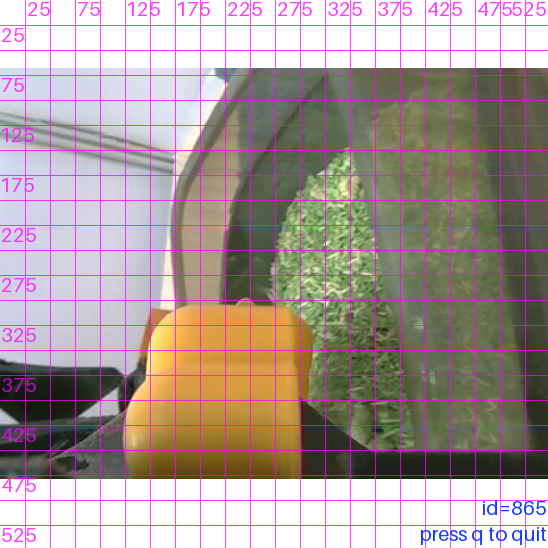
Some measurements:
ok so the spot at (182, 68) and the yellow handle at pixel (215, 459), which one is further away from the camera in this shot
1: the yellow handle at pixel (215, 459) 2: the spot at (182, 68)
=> 2
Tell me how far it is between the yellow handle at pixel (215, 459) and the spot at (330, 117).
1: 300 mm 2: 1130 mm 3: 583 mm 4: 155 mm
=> 1
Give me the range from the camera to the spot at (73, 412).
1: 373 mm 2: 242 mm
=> 1
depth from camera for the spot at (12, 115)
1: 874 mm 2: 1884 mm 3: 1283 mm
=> 1
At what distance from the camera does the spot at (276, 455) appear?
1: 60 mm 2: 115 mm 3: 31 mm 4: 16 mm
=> 1
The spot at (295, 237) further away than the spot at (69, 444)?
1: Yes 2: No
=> 1
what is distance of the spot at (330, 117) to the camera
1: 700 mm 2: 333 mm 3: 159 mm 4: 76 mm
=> 2
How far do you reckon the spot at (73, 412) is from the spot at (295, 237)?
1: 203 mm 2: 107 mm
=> 1
